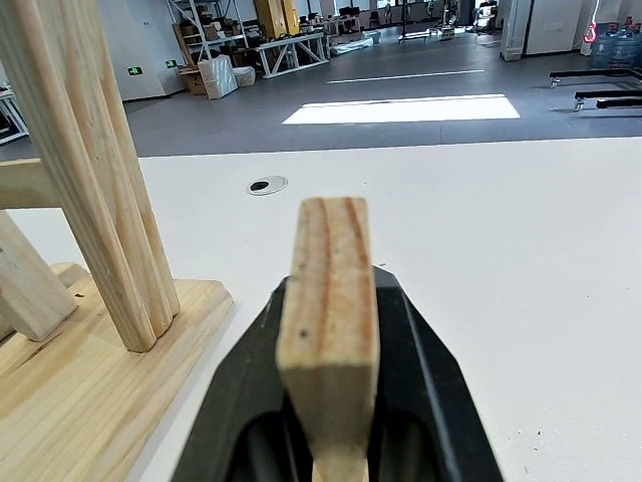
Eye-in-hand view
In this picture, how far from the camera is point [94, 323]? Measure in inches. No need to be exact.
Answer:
9 inches.
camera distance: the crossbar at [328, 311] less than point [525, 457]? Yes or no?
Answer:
Yes.
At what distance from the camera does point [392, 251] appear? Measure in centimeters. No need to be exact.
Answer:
29 centimeters.
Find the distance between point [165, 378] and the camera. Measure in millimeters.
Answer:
190 millimeters.
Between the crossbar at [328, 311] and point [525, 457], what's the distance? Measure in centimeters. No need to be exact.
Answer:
16 centimeters.
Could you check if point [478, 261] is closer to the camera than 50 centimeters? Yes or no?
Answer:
Yes.
